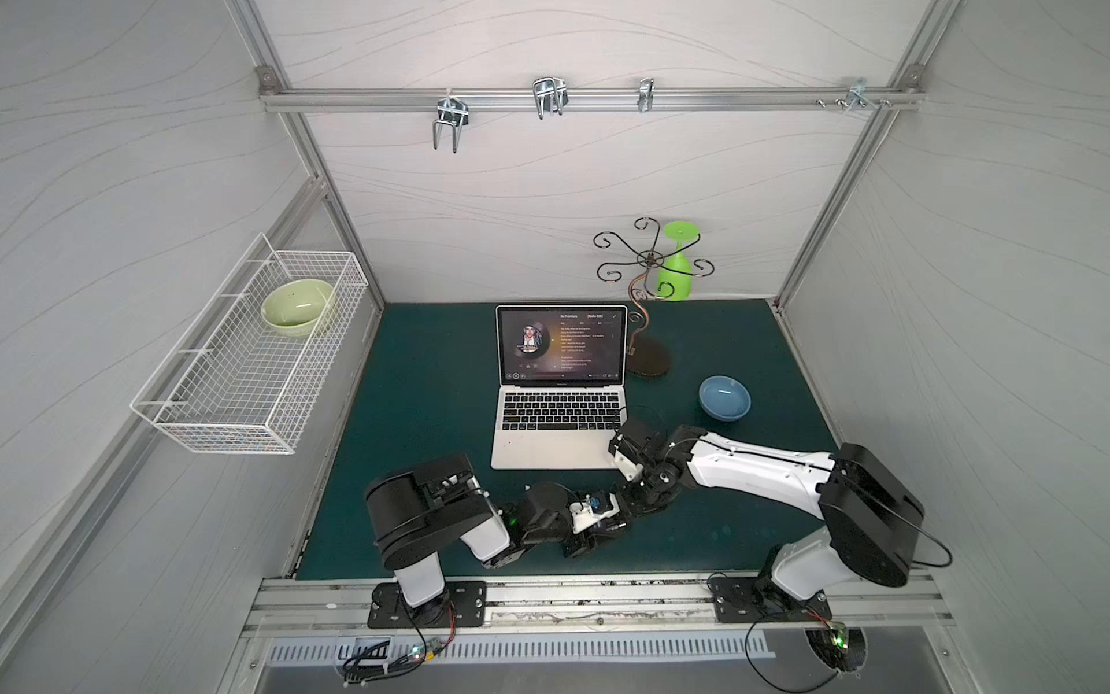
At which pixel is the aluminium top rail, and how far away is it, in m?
(271, 98), 0.780 m
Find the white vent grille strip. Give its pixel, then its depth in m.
(351, 649), 0.714 m
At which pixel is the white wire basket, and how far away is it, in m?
(249, 371), 0.696 m
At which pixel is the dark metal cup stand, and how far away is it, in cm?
(650, 358), 109.9 cm
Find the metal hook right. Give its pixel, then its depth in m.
(858, 85), 0.780 m
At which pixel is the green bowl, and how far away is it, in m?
(292, 307), 0.746 m
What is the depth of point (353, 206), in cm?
102.2
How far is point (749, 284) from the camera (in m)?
1.236
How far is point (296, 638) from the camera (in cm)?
72.4
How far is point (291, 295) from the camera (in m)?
0.746
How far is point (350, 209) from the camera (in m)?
1.024
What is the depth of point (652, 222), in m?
0.940
